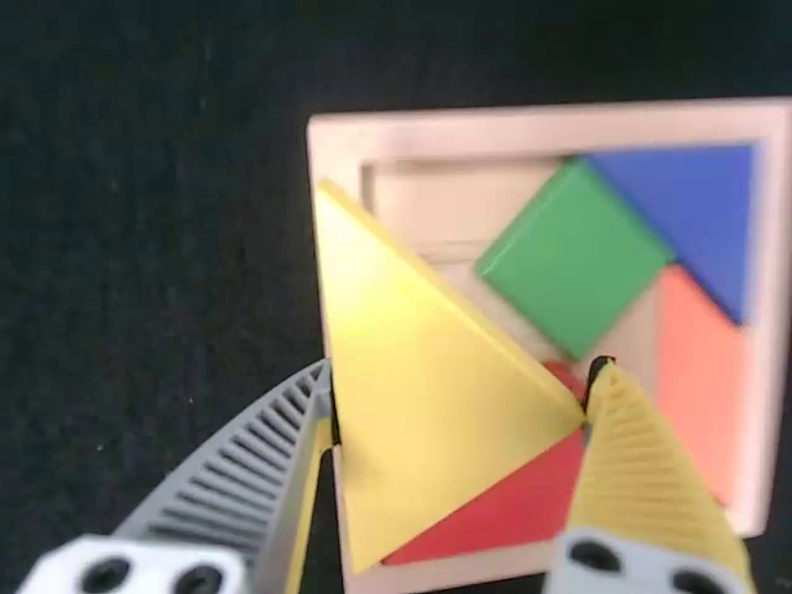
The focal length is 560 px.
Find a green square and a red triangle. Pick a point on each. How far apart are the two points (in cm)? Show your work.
Green square: at (576, 256), depth ≈ 13.1 cm
Red triangle: at (524, 510), depth ≈ 14.3 cm
Difference across the image ≈ 6.4 cm
Depth difference = 14.3 - 13.1 = 1.2 cm
Total distance = √(difference across the image² + depth difference²) = √(6.4² + 1.2²) = 6.5 cm
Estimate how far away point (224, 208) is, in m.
0.12
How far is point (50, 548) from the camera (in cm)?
13.5
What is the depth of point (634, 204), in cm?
13.0
